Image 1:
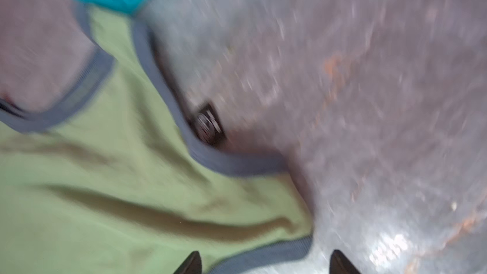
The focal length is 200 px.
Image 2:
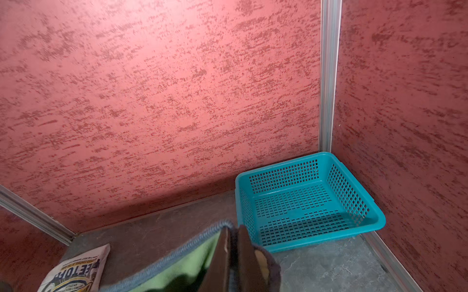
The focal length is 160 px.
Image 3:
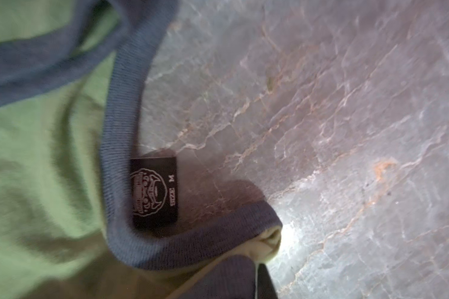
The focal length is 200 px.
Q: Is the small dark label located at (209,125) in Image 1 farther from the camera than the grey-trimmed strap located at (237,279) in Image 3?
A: yes
